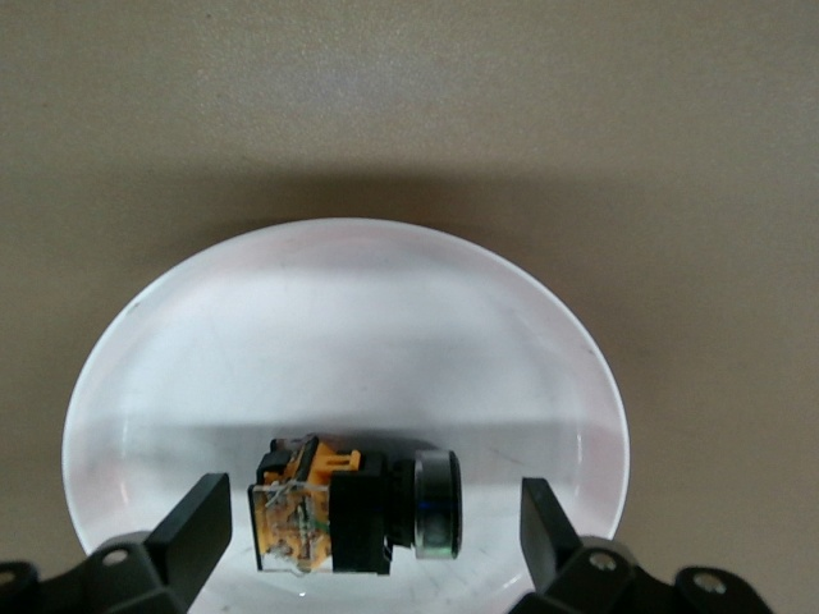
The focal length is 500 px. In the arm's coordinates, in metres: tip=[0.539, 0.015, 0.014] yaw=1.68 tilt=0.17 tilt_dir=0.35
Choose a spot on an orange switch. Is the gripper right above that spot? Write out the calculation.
Orange switch: at (309, 513)
Spot straight below the gripper: (380, 489)
Offset right in the picture ~ -0.022 m
Offset up in the picture ~ -0.001 m
Picture right, in the arm's axes = (cos(yaw), sin(yaw)) = (cos(1.68), sin(1.68)) = (-0.109, 0.994)
Picture up, in the arm's axes = (-sin(yaw), cos(yaw)) = (-0.994, -0.109)
Move = offset right * picture right + offset up * picture up = -0.022 * (-0.109, 0.994) + (-0.001) * (-0.994, -0.109) = (0.003, -0.022) m
Goal = tip + move = (0.539, 0.015) + (0.003, -0.022) = (0.542, -0.007) m
Length of the move = sqrt(0.003**2 + (-0.022)**2) = 0.022 m
Lined up (within 0.02 m)? 0.022 >= 0.02, so no
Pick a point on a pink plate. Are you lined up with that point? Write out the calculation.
Pink plate: at (347, 321)
Spot straight below the gripper: (380, 489)
Offset right in the picture ~ -0.009 m
Offset up in the picture ~ 0.054 m
Picture right, in the arm's axes = (cos(yaw), sin(yaw)) = (cos(1.68), sin(1.68)) = (-0.109, 0.994)
Picture up, in the arm's axes = (-sin(yaw), cos(yaw)) = (-0.994, -0.109)
Move = offset right * picture right + offset up * picture up = -0.009 * (-0.109, 0.994) + 0.054 * (-0.994, -0.109) = (-0.053, -0.015) m
Goal = tip + move = (0.539, 0.015) + (-0.053, -0.015) = (0.486, 0.000) m
Length of the move = sqrt((-0.053)**2 + (-0.015)**2) = 0.055 m
Lined up (within 0.02 m)? 0.055 >= 0.02, so no
